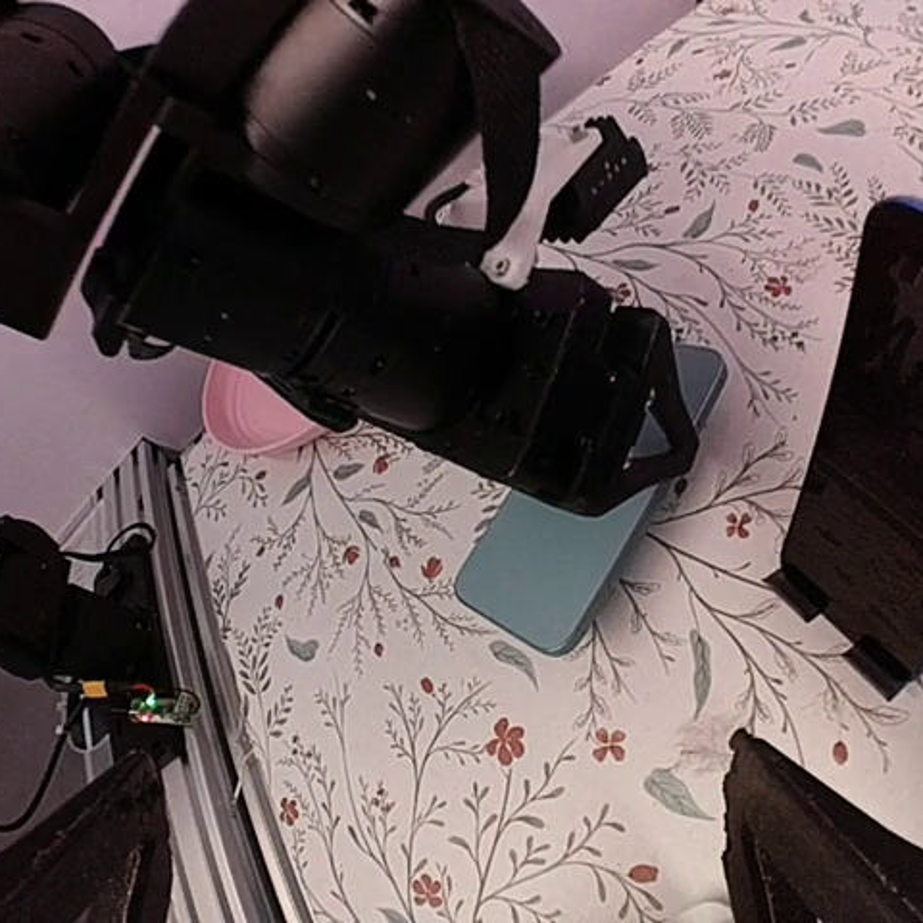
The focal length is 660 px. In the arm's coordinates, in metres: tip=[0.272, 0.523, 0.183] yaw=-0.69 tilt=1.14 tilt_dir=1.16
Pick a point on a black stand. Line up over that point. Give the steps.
Black stand: at (858, 645)
Spot straight below the gripper: (680, 815)
Error right in the picture ≈ 0.077 m
Error up in the picture ≈ 0.043 m
Picture right, in the arm's axes = (cos(yaw), sin(yaw)) = (cos(-0.69), sin(-0.69)) = (0.771, -0.637)
Picture up, in the arm's axes = (-sin(yaw), cos(yaw)) = (0.637, 0.771)
Move = error right · picture right + error up · picture up = 0.077 · (0.771, -0.637) + 0.043 · (0.637, 0.771) = (0.087, -0.016) m
Goal = tip + move = (0.272, 0.523) + (0.087, -0.016) = (0.359, 0.507) m
Length of the move = √(0.087² + (-0.016)²) = 0.088 m
Already lined up (within 0.02 m)? 0.088 ≥ 0.02, so no
